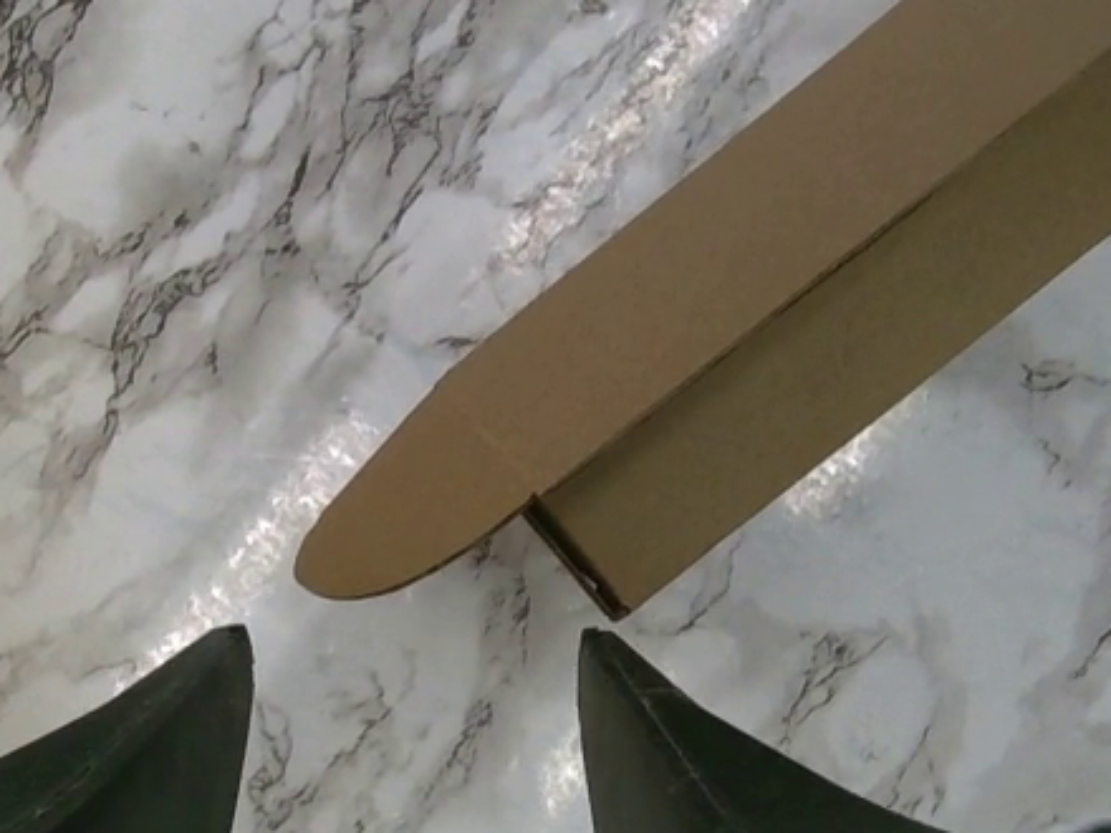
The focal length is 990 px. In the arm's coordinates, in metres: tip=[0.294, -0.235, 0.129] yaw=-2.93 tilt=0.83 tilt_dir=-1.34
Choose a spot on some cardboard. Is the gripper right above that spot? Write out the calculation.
Cardboard: pixel (1071, 61)
Going straight down, the gripper lands at: (439, 579)
Offset right in the picture ≈ 0.085 m
Offset up in the picture ≈ 0.077 m
Picture right, in the arm's axes = (cos(yaw), sin(yaw)) = (cos(-2.93), sin(-2.93)) = (-0.978, -0.210)
Picture up, in the arm's axes = (-sin(yaw), cos(yaw)) = (0.210, -0.978)
Move = offset right × picture right + offset up × picture up = 0.085 × (-0.978, -0.210) + 0.077 × (0.210, -0.978) = (-0.067, -0.093) m
Target = tip + move = (0.294, -0.235) + (-0.067, -0.093) = (0.227, -0.328) m
Distance to move = √((-0.067)² + (-0.093)²) = 0.115 m
Lined up (within 0.02 m)? 0.115 ≥ 0.02, so no
